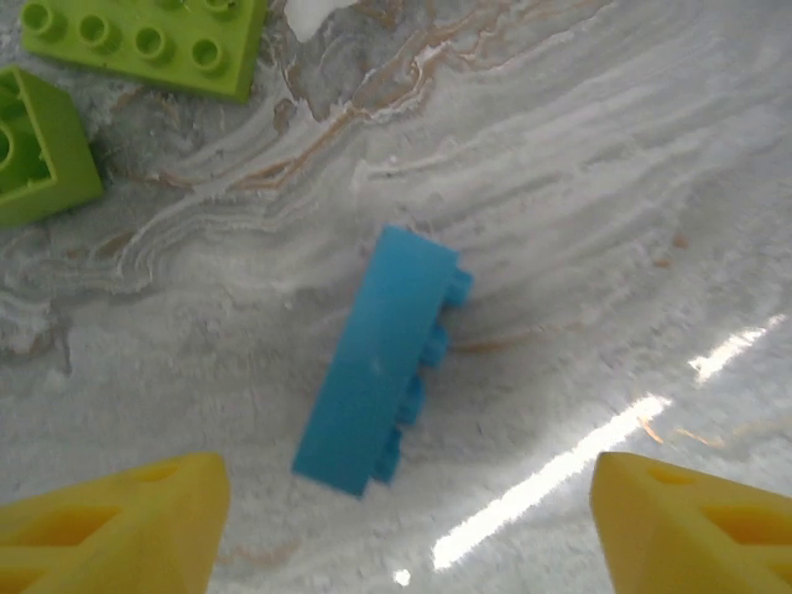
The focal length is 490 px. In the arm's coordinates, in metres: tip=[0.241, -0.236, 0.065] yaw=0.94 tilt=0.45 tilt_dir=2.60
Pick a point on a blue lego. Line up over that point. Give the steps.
Blue lego: at (385, 359)
Where the gripper would land: (416, 415)
Gap right in the picture ≈ -0.006 m
Gap up in the picture ≈ 0.022 m
Picture right, in the arm's axes = (cos(yaw), sin(yaw)) = (cos(0.94), sin(0.94)) = (0.590, 0.808)
Picture up, in the arm's axes = (-sin(yaw), cos(yaw)) = (-0.808, 0.590)
Move = gap right * picture right + gap up * picture up = -0.006 * (0.590, 0.808) + 0.022 * (-0.808, 0.590) = (-0.021, 0.008) m
Goal = tip + move = (0.241, -0.236) + (-0.021, 0.008) = (0.220, -0.228) m
Distance to move = sqrt((-0.021)^2 + 0.008^2) = 0.022 m
Already lined up (within 0.02 m)? 0.022 >= 0.02, so no
